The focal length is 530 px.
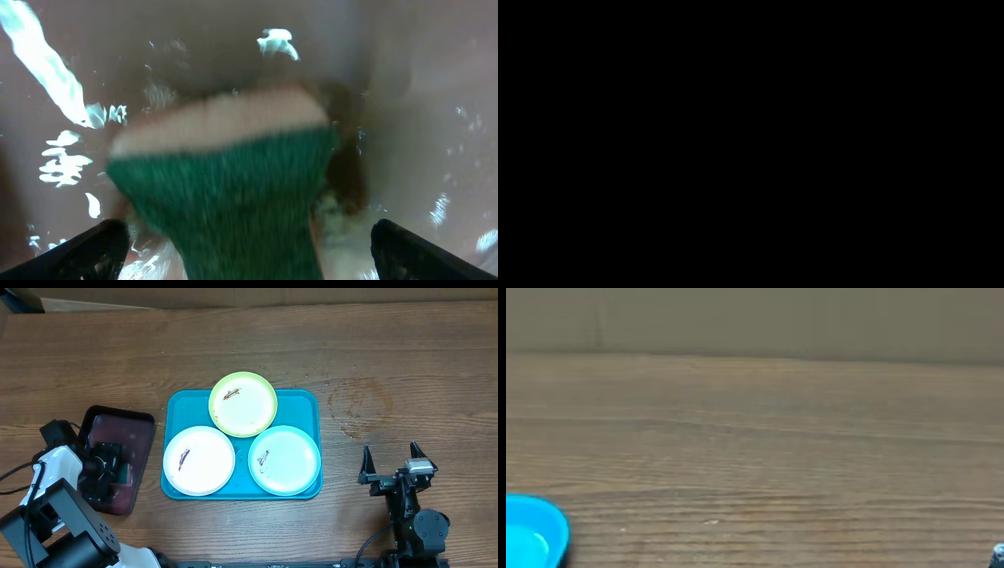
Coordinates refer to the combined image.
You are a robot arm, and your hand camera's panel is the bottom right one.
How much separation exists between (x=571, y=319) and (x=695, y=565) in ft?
1.223

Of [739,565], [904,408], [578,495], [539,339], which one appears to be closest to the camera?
[739,565]

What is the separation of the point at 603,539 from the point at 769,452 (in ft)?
0.514

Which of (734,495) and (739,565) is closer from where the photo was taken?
(739,565)

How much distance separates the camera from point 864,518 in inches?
15.21

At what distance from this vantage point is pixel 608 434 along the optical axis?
0.471 metres

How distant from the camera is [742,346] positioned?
60.7 cm

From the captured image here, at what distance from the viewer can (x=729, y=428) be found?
0.485 metres

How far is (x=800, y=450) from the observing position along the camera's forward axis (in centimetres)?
45.7

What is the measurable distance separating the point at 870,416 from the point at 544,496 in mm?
296

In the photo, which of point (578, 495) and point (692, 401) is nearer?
point (578, 495)

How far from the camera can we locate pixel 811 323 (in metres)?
0.587

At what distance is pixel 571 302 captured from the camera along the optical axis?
0.585 metres

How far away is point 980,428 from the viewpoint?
0.496 metres

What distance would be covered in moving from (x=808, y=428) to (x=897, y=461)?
0.083 m

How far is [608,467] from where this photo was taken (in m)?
0.428

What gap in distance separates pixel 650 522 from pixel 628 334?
0.976ft

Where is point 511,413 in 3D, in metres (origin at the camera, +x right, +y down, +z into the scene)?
(-0.233, -0.014, 0.497)

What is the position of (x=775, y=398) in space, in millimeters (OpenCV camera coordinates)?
(20, -31, 536)

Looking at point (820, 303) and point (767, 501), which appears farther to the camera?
point (820, 303)

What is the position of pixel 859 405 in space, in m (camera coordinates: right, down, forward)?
(0.101, -0.023, 0.527)

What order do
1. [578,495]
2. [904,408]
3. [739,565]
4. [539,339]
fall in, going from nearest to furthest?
[739,565]
[578,495]
[904,408]
[539,339]

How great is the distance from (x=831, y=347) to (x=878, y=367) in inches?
2.26
